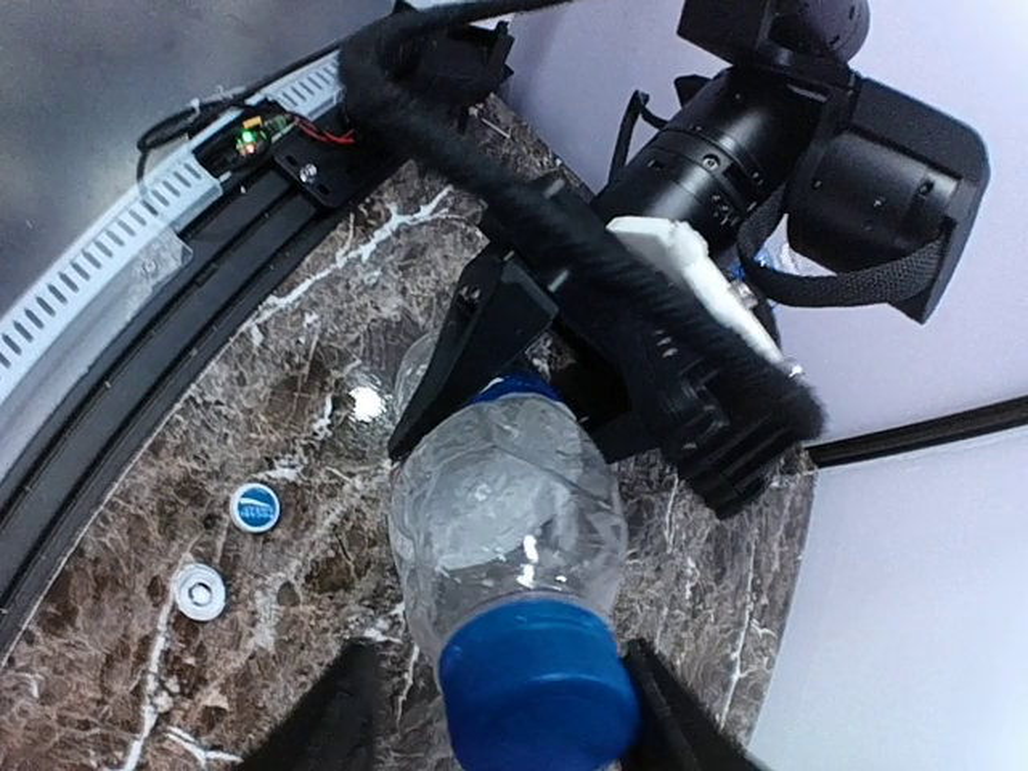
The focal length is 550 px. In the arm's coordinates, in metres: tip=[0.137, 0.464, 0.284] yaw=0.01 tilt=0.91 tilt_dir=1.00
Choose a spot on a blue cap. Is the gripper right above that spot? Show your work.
Blue cap: pixel (534, 678)
Spot straight below the gripper: (500, 665)
Gap right in the image ≈ -0.011 m, after correcting for the viewing angle (in raw pixels, the point is right of the landing spot)
Gap up in the image ≈ 0.004 m
Image right, in the arm's axes = (cos(yaw), sin(yaw)) = (cos(0.01), sin(0.01)) = (1.000, 0.010)
Image up, in the arm's axes = (-sin(yaw), cos(yaw)) = (-0.010, 1.000)
Move = gap right * image right + gap up * image up = -0.011 * (1.000, 0.010) + 0.004 * (-0.010, 1.000) = (-0.011, 0.004) m
New position = tip + move = (0.137, 0.464) + (-0.011, 0.004) = (0.126, 0.468) m
Distance to move = sqrt((-0.011)^2 + 0.004^2) = 0.012 m
Lined up (within 0.02 m)? 0.012 < 0.02, so yes
